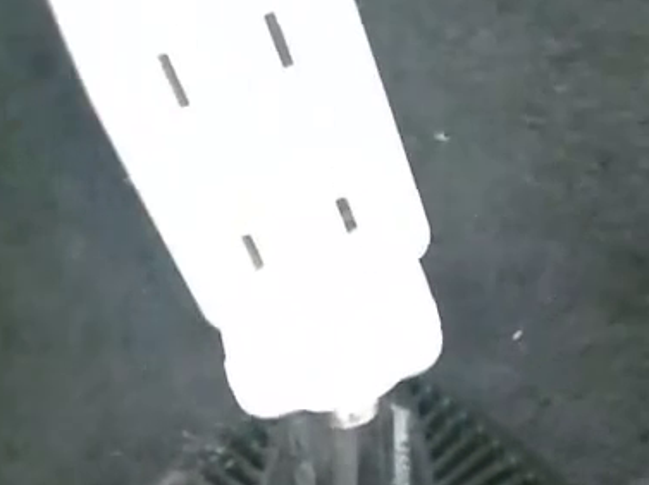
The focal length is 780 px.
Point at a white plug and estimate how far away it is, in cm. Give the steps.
Pixel: (203, 6)
Opposite edges: (137, 189), (380, 89)
Span in the image = √((380 - 137)² + (189 - 89)²) = 263 px
True span ≈ 3.0 cm
Depth = focal length × true span / span in the image = 780 × 3.0 / 263 = 8.9 cm
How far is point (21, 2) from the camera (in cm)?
9.4
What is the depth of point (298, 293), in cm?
9.5
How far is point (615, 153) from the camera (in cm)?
11.1
